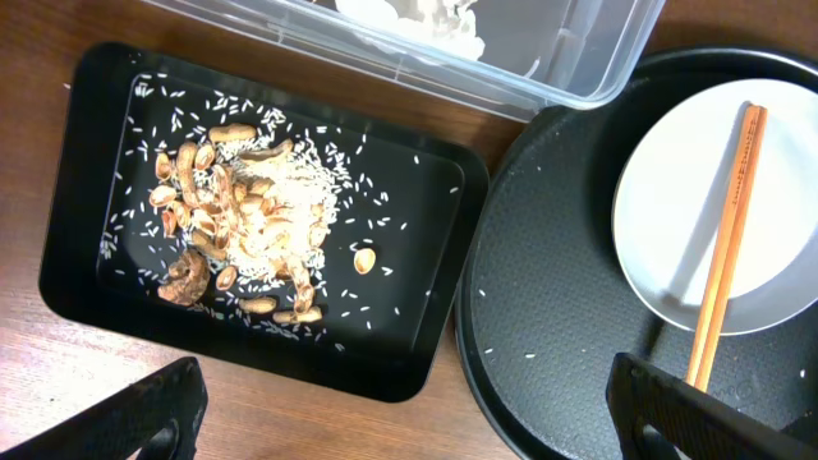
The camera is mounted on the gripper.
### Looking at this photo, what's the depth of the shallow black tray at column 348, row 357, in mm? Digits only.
329

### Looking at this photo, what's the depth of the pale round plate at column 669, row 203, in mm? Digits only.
316

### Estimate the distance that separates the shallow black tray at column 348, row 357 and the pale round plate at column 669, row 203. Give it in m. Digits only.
0.276

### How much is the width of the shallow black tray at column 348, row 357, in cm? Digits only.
19.6

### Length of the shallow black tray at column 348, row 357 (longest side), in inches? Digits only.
10.8

